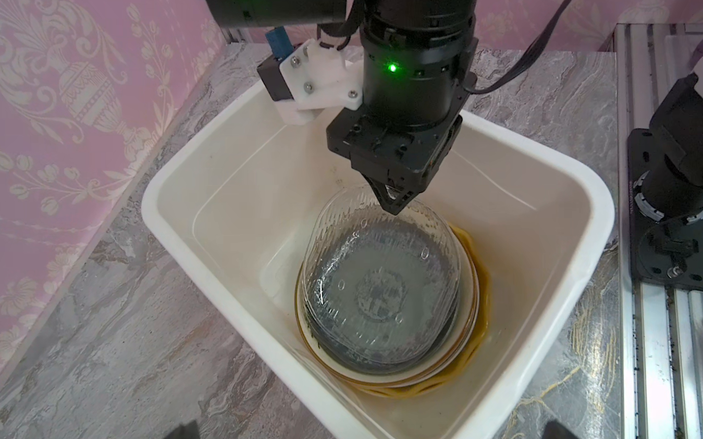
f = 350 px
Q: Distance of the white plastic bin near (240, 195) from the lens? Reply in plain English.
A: The camera is separated from the white plastic bin near (240, 195) by 0.396 m.
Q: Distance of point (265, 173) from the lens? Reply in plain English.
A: The camera is separated from point (265, 173) by 0.410 m.
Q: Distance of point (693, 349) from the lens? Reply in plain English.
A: The camera is separated from point (693, 349) by 0.313 m.
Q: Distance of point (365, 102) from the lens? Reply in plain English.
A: The camera is separated from point (365, 102) by 0.226 m.
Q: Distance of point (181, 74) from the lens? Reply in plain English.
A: The camera is separated from point (181, 74) by 0.713 m.
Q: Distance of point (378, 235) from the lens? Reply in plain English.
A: The camera is separated from point (378, 235) by 0.382 m.
